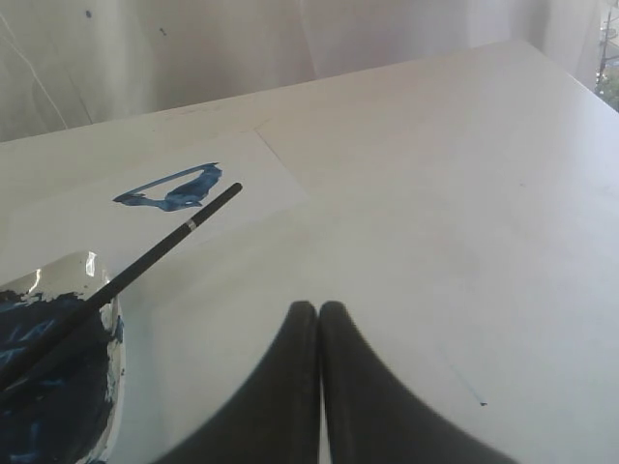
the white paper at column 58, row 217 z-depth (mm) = 525
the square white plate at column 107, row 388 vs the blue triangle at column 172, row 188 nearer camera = square white plate
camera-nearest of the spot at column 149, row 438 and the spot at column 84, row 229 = spot at column 149, row 438
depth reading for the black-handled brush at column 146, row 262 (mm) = 368
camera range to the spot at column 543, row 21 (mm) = 726
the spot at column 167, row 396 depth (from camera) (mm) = 307
